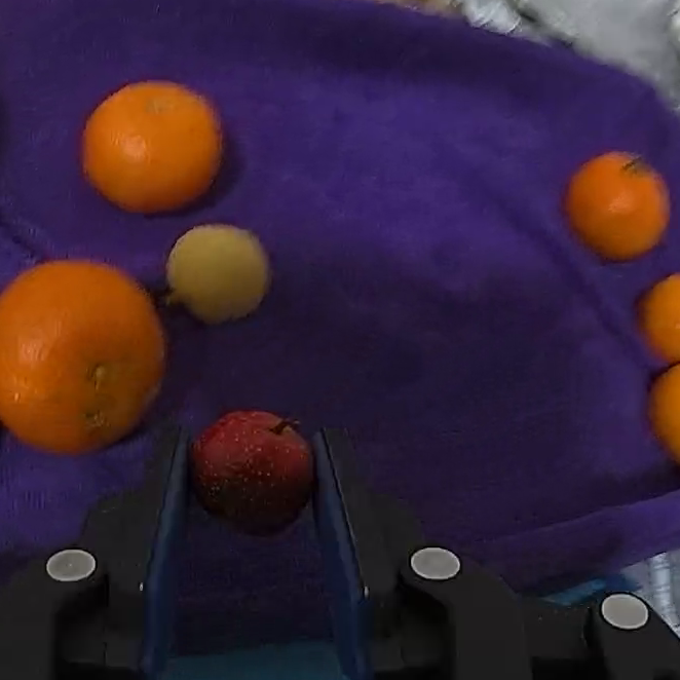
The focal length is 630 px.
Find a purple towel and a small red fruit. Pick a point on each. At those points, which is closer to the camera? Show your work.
Purple towel: at (414, 148), depth ~ 23.1 cm
Small red fruit: at (255, 468), depth ~ 11.4 cm
Depths: 11.4 < 23.1
Closer: small red fruit
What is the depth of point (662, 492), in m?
0.165
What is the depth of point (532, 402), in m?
0.177
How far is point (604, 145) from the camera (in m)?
0.264
